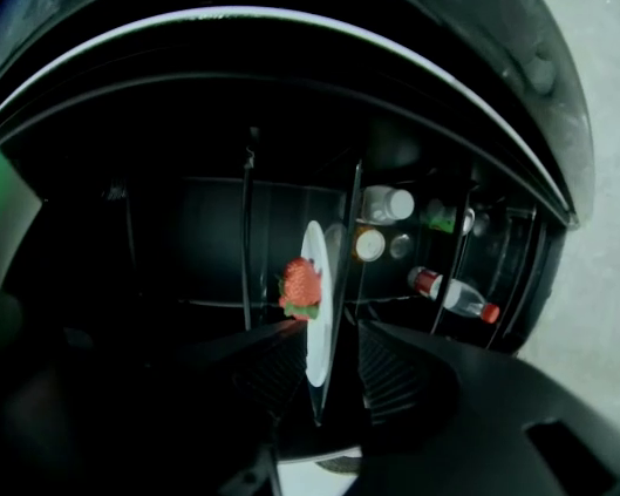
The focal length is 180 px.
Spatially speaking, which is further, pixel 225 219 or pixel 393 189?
pixel 225 219

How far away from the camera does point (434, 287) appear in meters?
0.338

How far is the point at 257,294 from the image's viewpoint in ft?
1.293

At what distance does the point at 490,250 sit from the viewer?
26.9 cm

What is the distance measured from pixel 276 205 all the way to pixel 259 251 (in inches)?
3.94

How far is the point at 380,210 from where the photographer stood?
231mm

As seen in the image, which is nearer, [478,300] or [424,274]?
[478,300]

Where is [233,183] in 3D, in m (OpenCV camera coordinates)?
(-0.151, -0.123, 0.323)

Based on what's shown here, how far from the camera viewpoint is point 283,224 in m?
0.356

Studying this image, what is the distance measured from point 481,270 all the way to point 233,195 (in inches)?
21.78

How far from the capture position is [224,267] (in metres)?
0.370

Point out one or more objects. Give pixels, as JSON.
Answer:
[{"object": "white plate", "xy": [319, 342]}, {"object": "red cap", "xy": [490, 313]}, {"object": "red strawberry", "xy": [300, 287]}, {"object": "glass shelf", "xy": [353, 211]}]

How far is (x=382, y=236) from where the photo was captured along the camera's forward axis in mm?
298

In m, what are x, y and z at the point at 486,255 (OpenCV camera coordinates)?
(0.380, 0.026, 0.277)

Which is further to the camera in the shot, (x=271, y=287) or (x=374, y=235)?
(x=271, y=287)

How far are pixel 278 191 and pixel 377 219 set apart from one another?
0.654ft

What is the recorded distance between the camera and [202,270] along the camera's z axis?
0.365m

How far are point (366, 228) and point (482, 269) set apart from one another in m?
0.296
